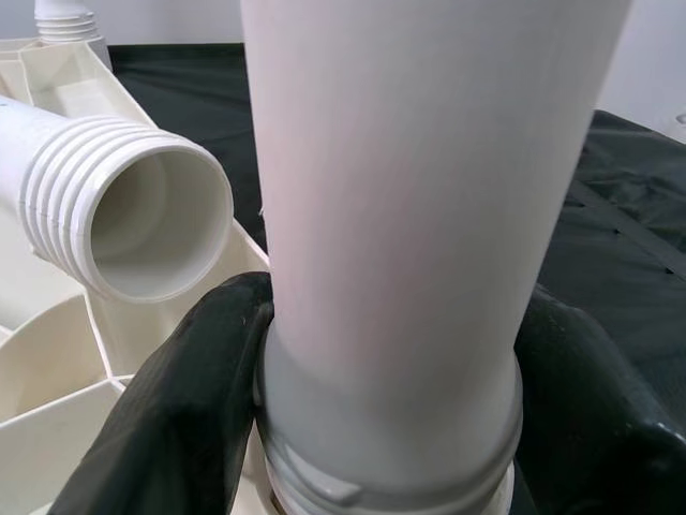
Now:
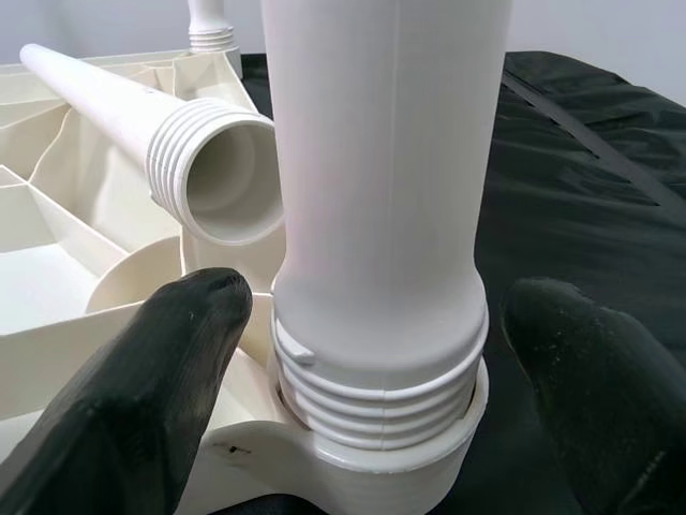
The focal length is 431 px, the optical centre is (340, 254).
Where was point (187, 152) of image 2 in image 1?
[88, 193]
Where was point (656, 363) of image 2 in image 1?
on the gripper
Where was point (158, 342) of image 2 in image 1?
on the gripper
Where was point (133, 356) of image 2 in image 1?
on the gripper
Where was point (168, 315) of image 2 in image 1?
on the gripper
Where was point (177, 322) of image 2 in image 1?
on the gripper
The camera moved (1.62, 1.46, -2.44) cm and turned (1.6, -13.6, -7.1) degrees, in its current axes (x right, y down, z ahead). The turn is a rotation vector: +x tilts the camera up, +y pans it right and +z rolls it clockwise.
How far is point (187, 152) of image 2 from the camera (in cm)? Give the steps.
Same point in image 1: (88, 193)
Lens distortion: small
Corrected for the turn = (88, 193) rotated by (-1.6, 13.6, 7.1) degrees = (219, 189)
Disparity in y = 189 - 152 = 37 px
Pixels from centre = 189 - 254 = -65 px
Depth = (focal length × move down - pixels from centre × move ahead) / disparity = (431 × 1.46 - (-65) × (-2.44)) / 37 = (629.26 - 158.6) / 37 = 470.66 / 37 = 12.7 cm
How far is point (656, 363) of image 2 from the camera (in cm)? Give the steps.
Same point in image 1: it moves with the camera, so can't triangulate
Estimated depth ≈ 6.3 cm
